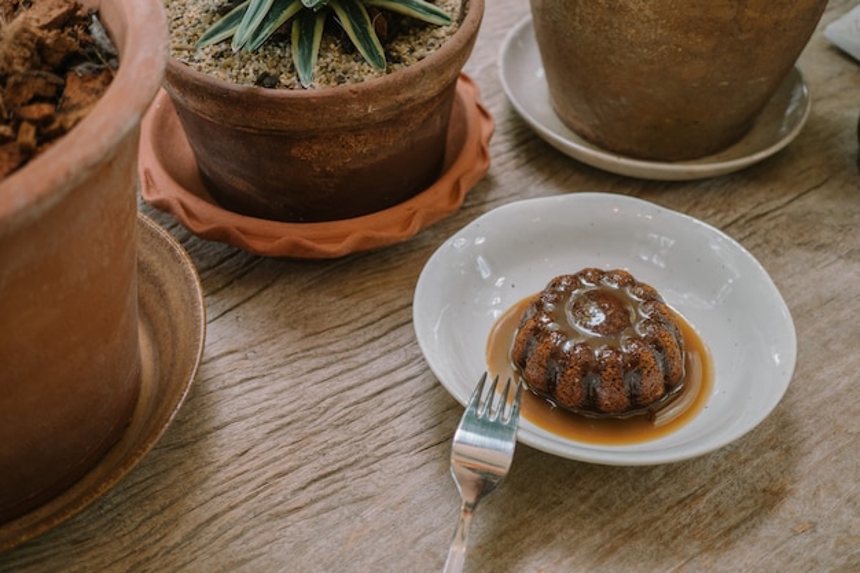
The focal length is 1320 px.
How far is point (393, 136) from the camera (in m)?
0.65
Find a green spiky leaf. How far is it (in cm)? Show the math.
Position in the image: (307, 43)
Opposite edges: (302, 85), (311, 11)
Size in pixels = sqrt((311 - 302)^2 + (85 - 11)^2) = 75 px
True size: about 3.7 cm
Depth = focal length * true size / size in pixels = 1320 * 3.7 / 75 = 65.1 cm
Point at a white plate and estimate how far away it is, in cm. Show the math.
Position in the image: (606, 245)
Opposite edges: (427, 264), (796, 349)
Size in pixels = sqrt((796 - 427)^2 + (349 - 264)^2) = 379 px
True size: about 18.9 cm
Depth = focal length * true size / size in pixels = 1320 * 18.9 / 379 = 65.8 cm
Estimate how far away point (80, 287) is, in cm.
51.1
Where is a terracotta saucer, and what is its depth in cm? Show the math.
Position in the image: (309, 237)
Opposite edges: (144, 198), (485, 173)
Size in pixels = sqrt((485 - 144)^2 + (198 - 173)^2) = 342 px
True size: about 17.6 cm
Depth = focal length * true size / size in pixels = 1320 * 17.6 / 342 = 67.9 cm
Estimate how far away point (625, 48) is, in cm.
68.7
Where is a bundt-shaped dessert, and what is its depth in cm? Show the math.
Position in the image: (601, 345)
Opposite edges: (518, 327), (683, 363)
Size in pixels = sqrt((683 - 518)^2 + (363 - 327)^2) = 169 px
True size: about 7.8 cm
Depth = focal length * true size / size in pixels = 1320 * 7.8 / 169 = 60.9 cm
